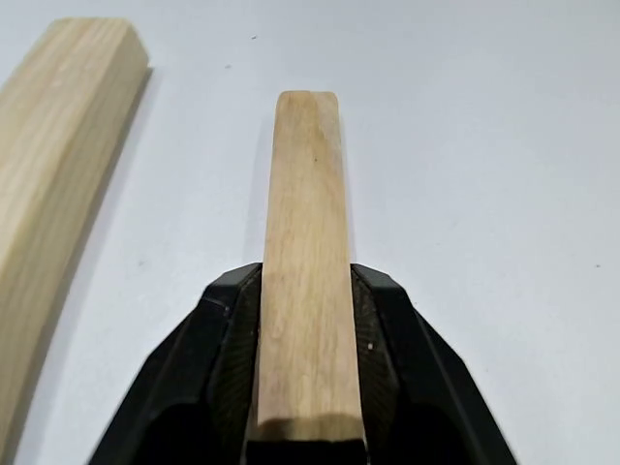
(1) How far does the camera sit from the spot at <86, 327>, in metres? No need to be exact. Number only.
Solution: 0.10
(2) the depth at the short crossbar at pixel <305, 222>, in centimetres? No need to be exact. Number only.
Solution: 10
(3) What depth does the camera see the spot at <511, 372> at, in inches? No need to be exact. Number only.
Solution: 4
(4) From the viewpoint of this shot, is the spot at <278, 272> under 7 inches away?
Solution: Yes
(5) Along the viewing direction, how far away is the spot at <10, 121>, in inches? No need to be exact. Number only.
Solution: 4
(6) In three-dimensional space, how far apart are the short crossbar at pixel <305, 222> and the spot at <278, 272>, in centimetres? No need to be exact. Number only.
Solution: 2
